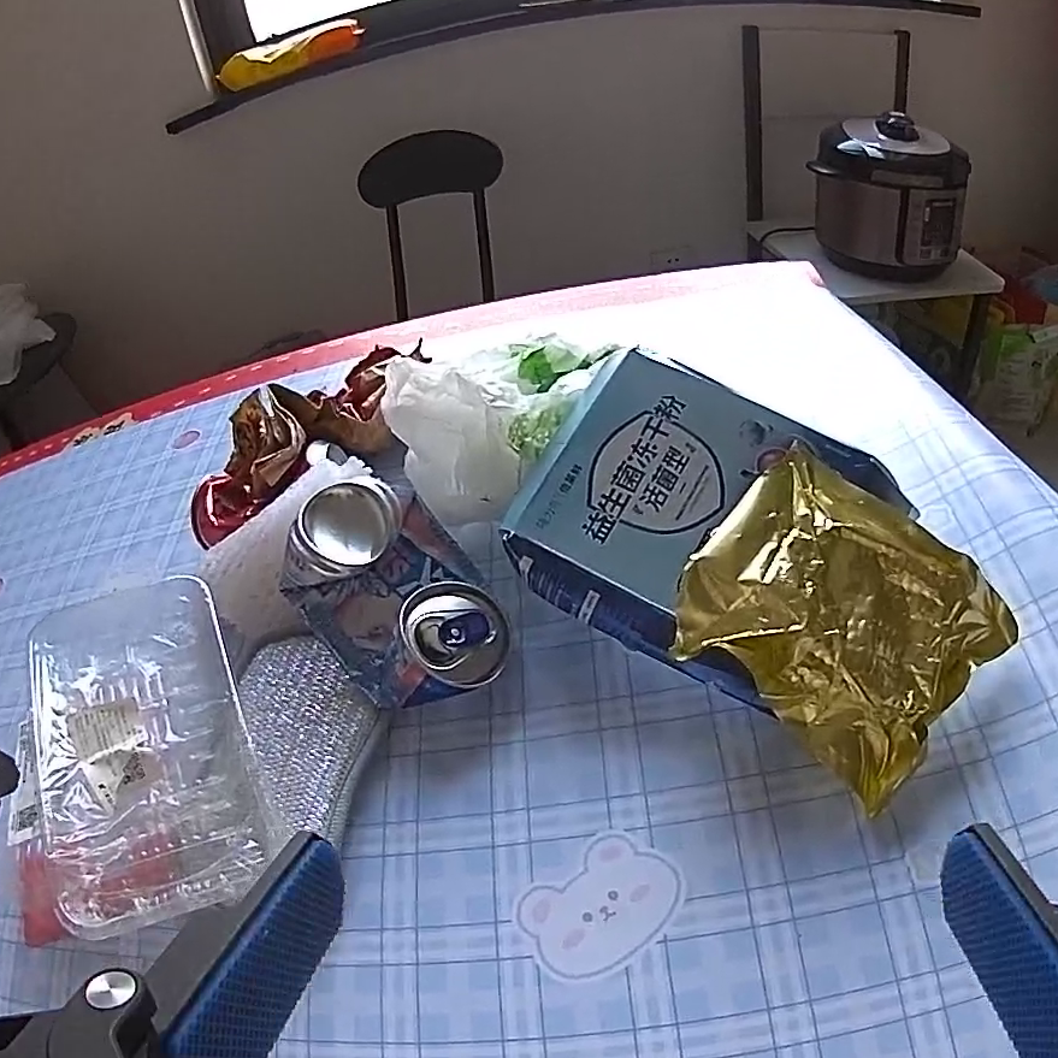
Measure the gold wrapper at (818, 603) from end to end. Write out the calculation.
Real size ~ 12.4 cm
Edge pixels: (720, 522), (945, 708)
Apparent size = sqrt((945 - 720)**2 + (708 - 522)**2) = 292 px
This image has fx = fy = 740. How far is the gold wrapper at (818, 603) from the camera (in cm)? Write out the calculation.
Distance = focal length * real size / apparent size = 740 * 12.4 / 292 = 31.4 cm
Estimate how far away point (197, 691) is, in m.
0.33
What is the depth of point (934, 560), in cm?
30.8
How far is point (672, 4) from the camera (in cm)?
97.8
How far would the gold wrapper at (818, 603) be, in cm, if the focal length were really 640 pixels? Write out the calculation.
Distance = focal length * real size / apparent size = 640 * 12.4 / 292 = 27.2 cm
